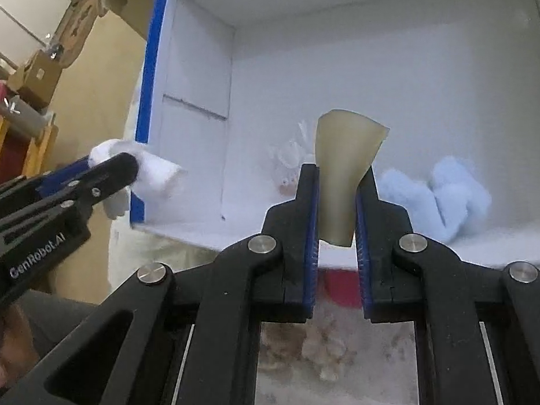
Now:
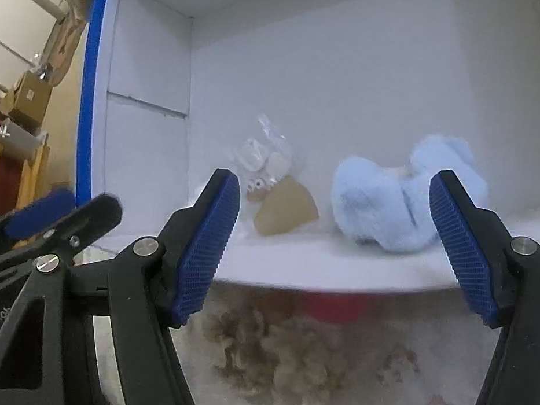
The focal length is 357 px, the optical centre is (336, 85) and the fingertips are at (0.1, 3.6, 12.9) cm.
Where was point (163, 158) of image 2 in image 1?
[204, 155]
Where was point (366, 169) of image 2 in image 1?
[403, 178]
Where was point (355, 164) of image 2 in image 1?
[394, 174]
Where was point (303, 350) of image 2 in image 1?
[326, 327]
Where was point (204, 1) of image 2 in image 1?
[248, 15]
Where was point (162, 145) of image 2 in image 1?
[204, 143]
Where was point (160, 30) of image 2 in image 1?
[207, 39]
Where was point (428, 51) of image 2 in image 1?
[448, 85]
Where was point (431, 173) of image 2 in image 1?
[448, 187]
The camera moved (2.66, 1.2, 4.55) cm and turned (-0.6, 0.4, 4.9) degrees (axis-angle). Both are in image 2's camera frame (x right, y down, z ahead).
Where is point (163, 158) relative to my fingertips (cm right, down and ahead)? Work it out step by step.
In image 1: (204, 155)
Lens distortion: too large to triangulate
Depth ~ 28.1 cm
Right of the camera ~ -15.1 cm
Down from the camera ~ 6.3 cm
From the fingertips = (right, down, depth) - fingertips = (-15.1, 6.3, 28.1) - (0.1, 3.6, 12.9) = (-15.2, 2.7, 15.2) cm
Between the fingers? no
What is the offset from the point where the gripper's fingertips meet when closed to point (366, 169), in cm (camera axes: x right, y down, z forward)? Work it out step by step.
In image 1: (403, 178)
Lens distortion: too large to triangulate
Depth ~ 17.2 cm
Right of the camera = (x - centre x) * depth / focal length = (366 - 336) * 17.2 / 357 = 1.4 cm
Down from the camera = (y - centre y) * depth / focal length = (169 - 85) * 17.2 / 357 = 4.0 cm
From the fingertips = (right, down, depth) - fingertips = (1.4, 4.0, 17.2) - (0.1, 3.6, 12.9) = (1.3, 0.4, 4.3) cm
Between the fingers? no
